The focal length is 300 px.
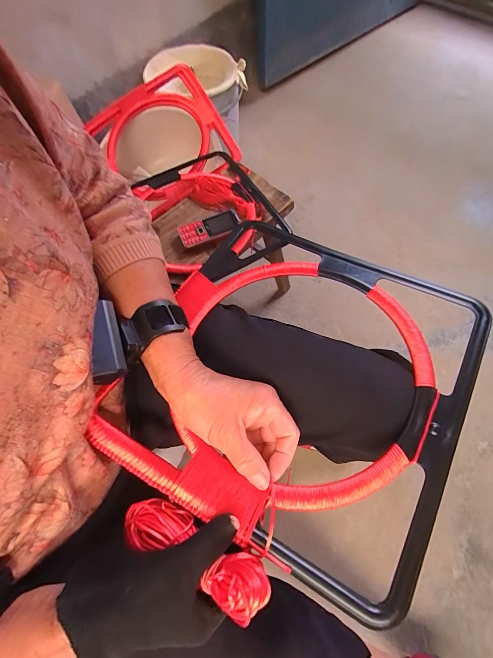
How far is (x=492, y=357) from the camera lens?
2.662 feet

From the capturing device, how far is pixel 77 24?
86.0 cm

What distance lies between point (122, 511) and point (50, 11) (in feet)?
3.806

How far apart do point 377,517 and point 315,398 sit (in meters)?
0.633

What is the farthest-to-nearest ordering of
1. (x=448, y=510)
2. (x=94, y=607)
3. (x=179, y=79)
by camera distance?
(x=179, y=79), (x=448, y=510), (x=94, y=607)

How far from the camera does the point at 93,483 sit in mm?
274

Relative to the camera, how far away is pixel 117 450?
275 millimetres

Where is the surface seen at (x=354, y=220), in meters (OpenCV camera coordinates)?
(0.469, -0.455, 1.264)

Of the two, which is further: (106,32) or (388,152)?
(388,152)

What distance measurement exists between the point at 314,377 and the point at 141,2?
4.116 feet

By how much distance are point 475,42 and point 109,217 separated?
8.813 ft

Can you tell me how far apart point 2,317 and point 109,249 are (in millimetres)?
127

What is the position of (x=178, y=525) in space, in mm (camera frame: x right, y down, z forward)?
(-57, 170, 251)

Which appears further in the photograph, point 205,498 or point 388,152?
point 388,152

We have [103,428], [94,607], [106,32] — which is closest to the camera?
[94,607]

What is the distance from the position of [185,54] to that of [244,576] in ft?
4.891

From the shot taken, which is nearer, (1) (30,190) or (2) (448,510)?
(1) (30,190)

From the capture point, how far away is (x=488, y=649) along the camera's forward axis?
554mm

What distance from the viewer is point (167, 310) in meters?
0.282

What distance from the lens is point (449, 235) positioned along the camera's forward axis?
3.498 ft

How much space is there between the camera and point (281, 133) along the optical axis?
1501 mm

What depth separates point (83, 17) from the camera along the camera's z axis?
86.7 cm

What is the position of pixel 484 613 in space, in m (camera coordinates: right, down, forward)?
(0.520, 0.624, 0.580)
